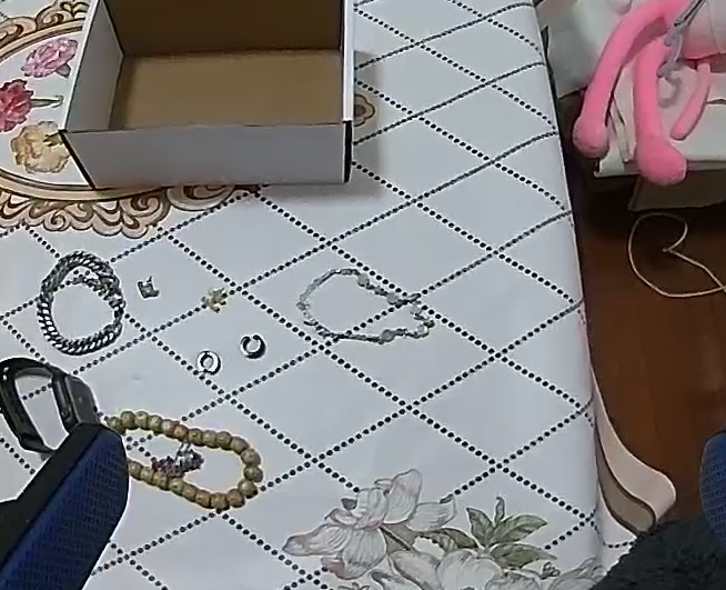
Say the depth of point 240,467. approx. 38.6 centimetres
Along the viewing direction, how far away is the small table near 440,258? approx. 43.5 centimetres
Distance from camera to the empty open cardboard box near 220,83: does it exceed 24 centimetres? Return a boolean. true
